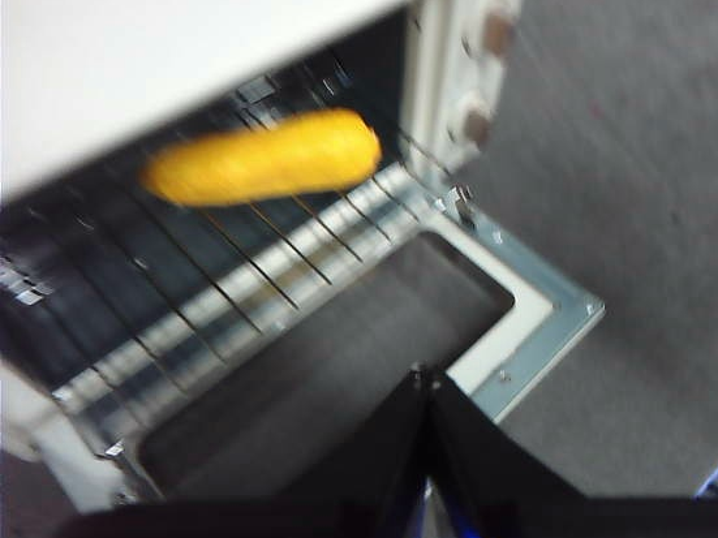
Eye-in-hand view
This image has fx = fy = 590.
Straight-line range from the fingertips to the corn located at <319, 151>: 0.240 metres.
